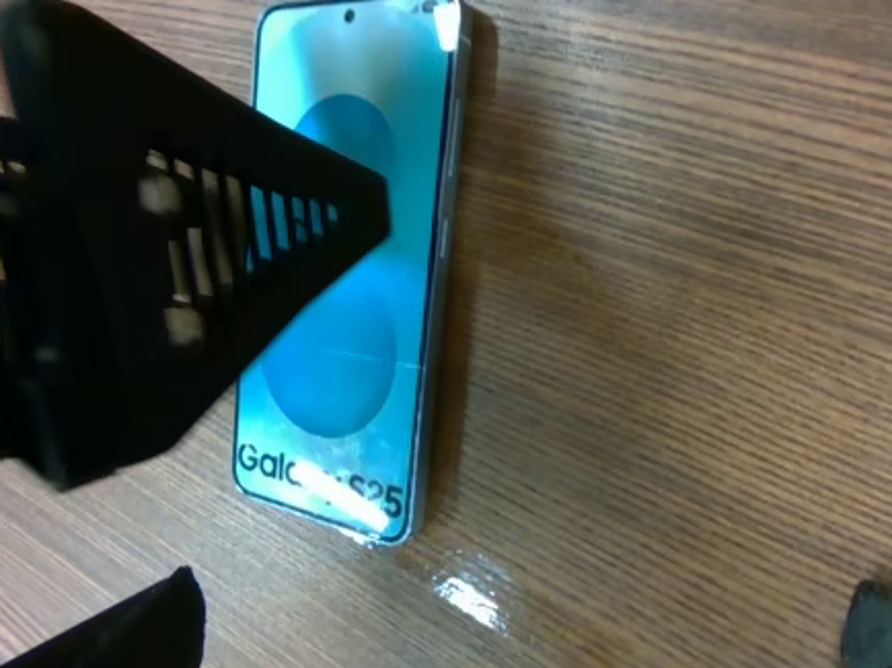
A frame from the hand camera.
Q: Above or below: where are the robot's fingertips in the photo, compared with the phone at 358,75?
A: below
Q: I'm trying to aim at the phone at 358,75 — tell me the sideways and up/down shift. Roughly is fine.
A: left: 4 cm and up: 7 cm
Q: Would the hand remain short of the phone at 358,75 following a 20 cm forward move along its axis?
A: nope
